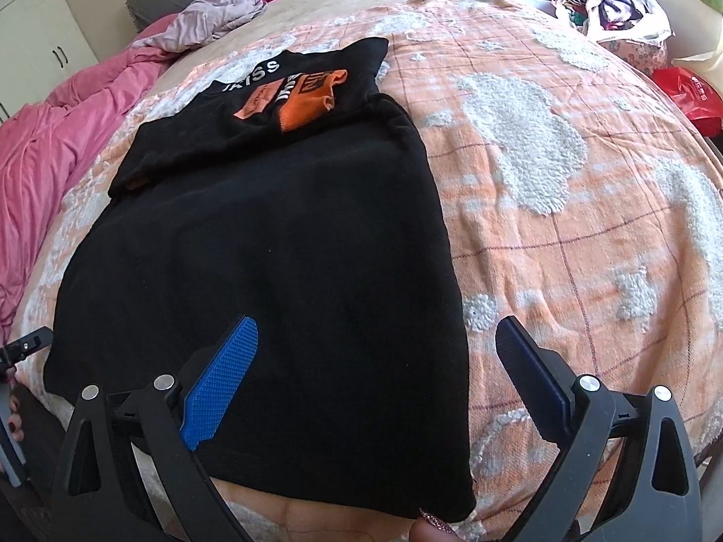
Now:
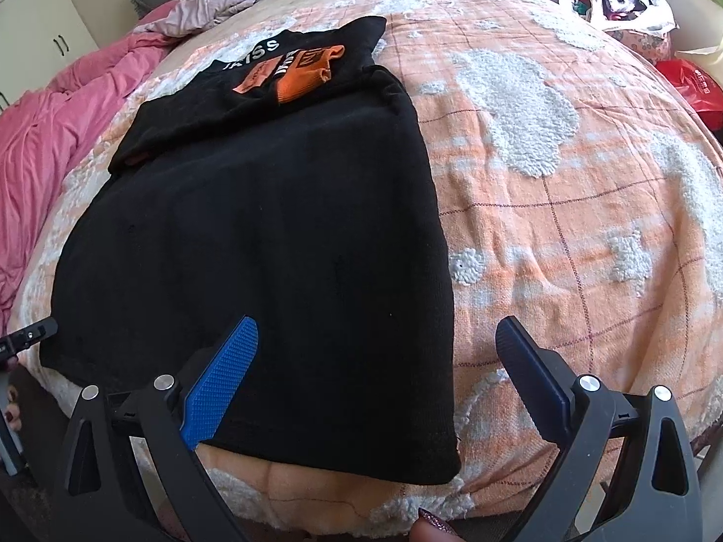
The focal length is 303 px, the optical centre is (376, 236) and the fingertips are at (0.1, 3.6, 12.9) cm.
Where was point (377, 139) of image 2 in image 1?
[385, 178]
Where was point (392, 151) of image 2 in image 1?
[401, 191]
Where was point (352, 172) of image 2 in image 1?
[362, 214]
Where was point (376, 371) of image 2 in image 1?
[392, 415]
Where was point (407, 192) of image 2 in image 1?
[418, 235]
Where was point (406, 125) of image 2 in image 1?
[415, 162]
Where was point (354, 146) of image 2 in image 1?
[362, 185]
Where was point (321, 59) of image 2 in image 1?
[324, 85]
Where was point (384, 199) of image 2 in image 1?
[395, 244]
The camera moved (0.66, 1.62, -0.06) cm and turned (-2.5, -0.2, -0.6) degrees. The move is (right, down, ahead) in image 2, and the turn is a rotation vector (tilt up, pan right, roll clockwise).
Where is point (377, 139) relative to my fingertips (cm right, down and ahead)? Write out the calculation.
Match in image 1: (385, 178)
Lens distortion: too large to triangulate
Depth ≈ 17.3 cm
Right of the camera ≈ 0.0 cm
Down from the camera ≈ -5.7 cm
Offset = (right, down, depth) - fingertips = (0.0, -5.7, 17.3) - (0.1, 3.6, 12.9) = (-0.1, -9.3, 4.4) cm
If I closed now, would that point be between the fingertips? no
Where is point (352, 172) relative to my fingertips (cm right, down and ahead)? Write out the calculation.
Match in image 1: (362, 214)
Lens distortion: small
With the camera's turn undone = (362, 214) rotated by (2.5, 0.2, 0.6) degrees = (363, 201)
Shift in y = 201 - 172 = 29 px
Pixels from centre = 201 - 236 = -35 px
Depth = (focal length * move down - pixels from centre * move ahead) / shift = (303 * 1.62 - (-35) * (-0.06)) / 29 = (490.86 - 2.1) / 29 = 488.76 / 29 = 16.9 cm
Right of the camera = (x - centre x) * depth / focal length = (352 - 376) * 16.9 / 303 = -1.3 cm
Down from the camera = (y - centre y) * depth / focal length = (172 - 236) * 16.9 / 303 = -3.6 cm
Offset = (right, down, depth) - fingertips = (-1.3, -3.6, 16.9) - (0.1, 3.6, 12.9) = (-1.4, -7.2, 4.0) cm
If I closed now, would that point be between the fingertips? no
